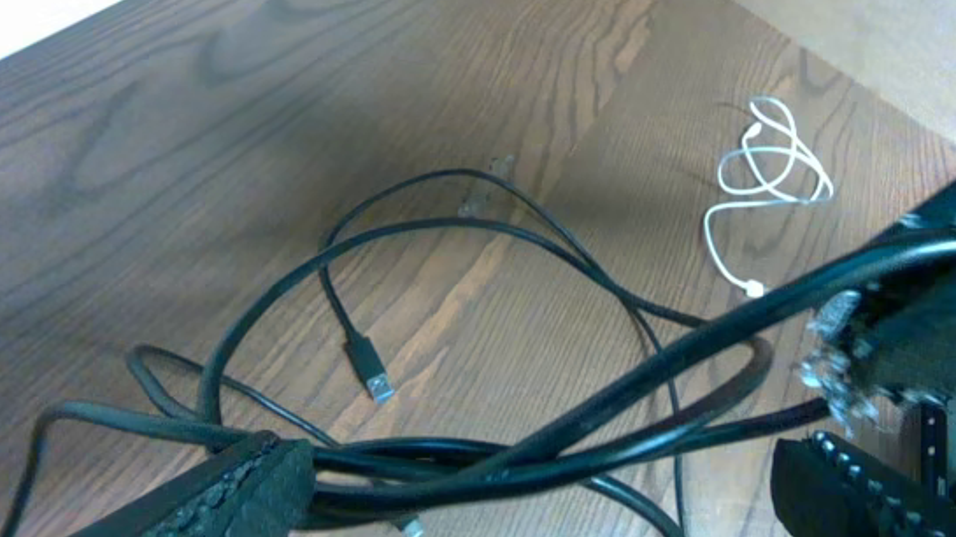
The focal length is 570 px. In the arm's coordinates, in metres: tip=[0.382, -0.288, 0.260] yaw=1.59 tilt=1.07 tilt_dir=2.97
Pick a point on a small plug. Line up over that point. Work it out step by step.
Small plug: pixel (360, 351)
Where the gripper would land: (522, 478)
Error right in the image ≈ -0.034 m
Error up in the image ≈ 0.126 m
Image right, in the arm's axes = (cos(yaw), sin(yaw)) = (cos(1.59), sin(1.59)) = (-0.019, 1.000)
Image up, in the arm's axes = (-sin(yaw), cos(yaw)) = (-1.000, -0.019)
Move = error right × image right + error up × image up = -0.034 × (-0.019, 1.000) + 0.126 × (-1.000, -0.019) = (-0.125, -0.036) m
Goal = tip + move = (0.382, -0.288) + (-0.125, -0.036) = (0.257, -0.324) m
Distance to move = √((-0.125)² + (-0.036)²) = 0.130 m
Lined up before the move (within 0.02 m)? 0.130 ≥ 0.02, so no
